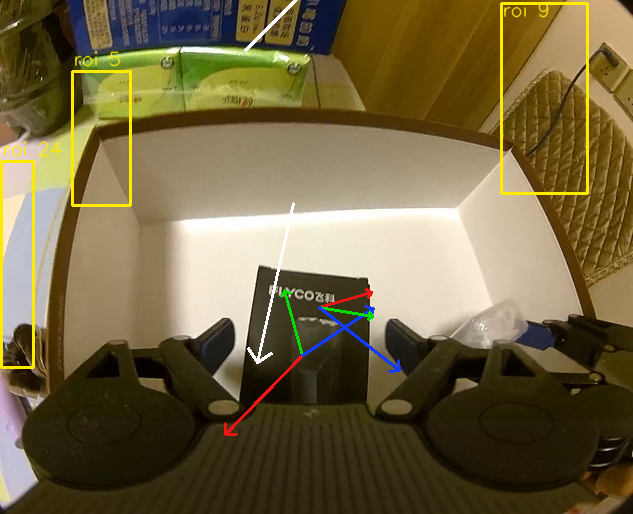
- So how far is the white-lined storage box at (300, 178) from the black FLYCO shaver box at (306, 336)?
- approx. 11.7 cm
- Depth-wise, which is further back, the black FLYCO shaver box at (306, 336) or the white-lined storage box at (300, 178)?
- the white-lined storage box
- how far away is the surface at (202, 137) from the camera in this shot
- approx. 16.4 cm
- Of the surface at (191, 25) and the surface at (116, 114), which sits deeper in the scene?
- the surface at (116, 114)
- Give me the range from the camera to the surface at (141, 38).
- approx. 19.6 cm
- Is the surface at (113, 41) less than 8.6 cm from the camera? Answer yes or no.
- no
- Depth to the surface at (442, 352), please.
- approx. 8.6 cm
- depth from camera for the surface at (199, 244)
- approx. 23.5 cm
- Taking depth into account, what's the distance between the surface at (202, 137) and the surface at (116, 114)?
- approx. 22.0 cm
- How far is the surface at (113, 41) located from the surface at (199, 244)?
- approx. 23.8 cm
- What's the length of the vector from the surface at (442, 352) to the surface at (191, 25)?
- approx. 30.9 cm
